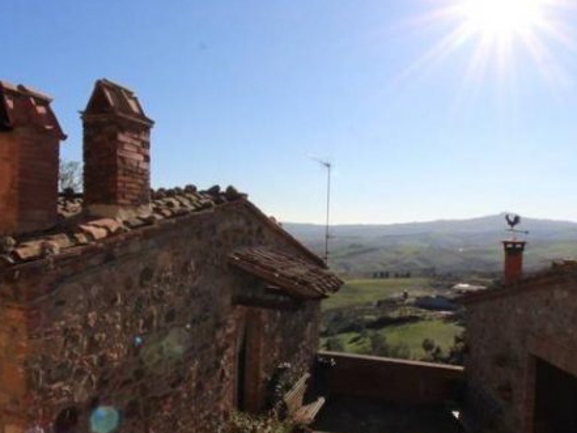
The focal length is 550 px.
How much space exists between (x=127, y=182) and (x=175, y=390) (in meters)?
2.73

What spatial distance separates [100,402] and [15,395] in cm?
109

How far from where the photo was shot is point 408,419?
13048 millimetres

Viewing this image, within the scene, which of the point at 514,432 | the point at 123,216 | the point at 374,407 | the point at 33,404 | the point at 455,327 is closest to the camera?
the point at 33,404

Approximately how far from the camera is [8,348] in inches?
176

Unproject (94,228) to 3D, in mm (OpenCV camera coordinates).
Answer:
(-1854, 120, 5227)

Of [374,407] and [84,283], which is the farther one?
[374,407]

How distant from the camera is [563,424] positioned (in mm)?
10520

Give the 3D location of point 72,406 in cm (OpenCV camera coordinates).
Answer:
(-203, 178, 499)

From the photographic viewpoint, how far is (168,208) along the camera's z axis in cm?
668

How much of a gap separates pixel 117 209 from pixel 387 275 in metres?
74.0

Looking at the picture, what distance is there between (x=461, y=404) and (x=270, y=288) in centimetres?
745

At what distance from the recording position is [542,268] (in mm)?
9429

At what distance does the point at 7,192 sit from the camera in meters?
5.17

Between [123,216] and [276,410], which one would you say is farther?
[276,410]

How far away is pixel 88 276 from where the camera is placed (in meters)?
5.16

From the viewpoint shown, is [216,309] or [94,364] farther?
[216,309]

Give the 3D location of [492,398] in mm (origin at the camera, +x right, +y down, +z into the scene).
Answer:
(4338, 3882, 11550)

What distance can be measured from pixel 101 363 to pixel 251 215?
4.51 meters

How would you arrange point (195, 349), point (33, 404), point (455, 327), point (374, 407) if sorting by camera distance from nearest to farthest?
point (33, 404) → point (195, 349) → point (374, 407) → point (455, 327)

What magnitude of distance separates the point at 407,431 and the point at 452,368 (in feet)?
8.71

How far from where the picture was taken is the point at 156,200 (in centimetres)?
707

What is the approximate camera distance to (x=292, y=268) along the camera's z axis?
9.52 metres
